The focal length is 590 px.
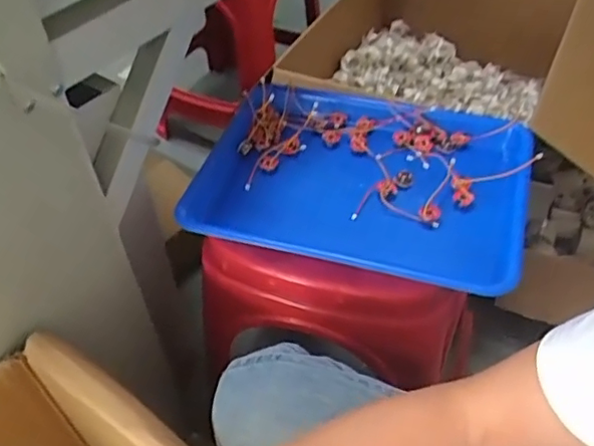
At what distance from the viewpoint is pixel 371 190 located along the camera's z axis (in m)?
0.642

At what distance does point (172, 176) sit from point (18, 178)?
0.637 m

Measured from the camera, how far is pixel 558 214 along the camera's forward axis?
1.102 meters

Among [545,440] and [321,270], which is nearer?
[545,440]

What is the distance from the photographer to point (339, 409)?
0.444m

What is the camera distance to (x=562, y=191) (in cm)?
116.8

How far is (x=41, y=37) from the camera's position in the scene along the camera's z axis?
1.381ft

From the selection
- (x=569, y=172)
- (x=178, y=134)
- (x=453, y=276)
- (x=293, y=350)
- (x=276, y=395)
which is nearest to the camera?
(x=276, y=395)

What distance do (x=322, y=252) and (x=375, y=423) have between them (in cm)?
18.7

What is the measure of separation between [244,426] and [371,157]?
1.139 ft

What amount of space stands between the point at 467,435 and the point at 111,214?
14.48 inches

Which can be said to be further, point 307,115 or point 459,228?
point 307,115

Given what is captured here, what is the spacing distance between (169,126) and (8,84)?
1.061 m

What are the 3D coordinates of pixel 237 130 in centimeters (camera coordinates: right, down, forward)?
(-7.2, -11.1, 71.3)

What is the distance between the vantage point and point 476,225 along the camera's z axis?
601 millimetres

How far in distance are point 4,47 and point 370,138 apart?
41.3 cm

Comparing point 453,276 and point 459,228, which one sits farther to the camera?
point 459,228

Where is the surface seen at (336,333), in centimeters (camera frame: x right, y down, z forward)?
(4.0, 11.1, 59.6)

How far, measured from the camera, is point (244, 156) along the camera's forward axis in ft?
2.268

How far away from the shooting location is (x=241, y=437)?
434mm

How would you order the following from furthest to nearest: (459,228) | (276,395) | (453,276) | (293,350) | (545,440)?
(459,228) > (453,276) > (293,350) > (276,395) > (545,440)

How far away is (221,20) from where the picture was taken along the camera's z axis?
1217 millimetres

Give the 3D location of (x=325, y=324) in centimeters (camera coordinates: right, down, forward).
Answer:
(2.9, 10.2, 59.5)
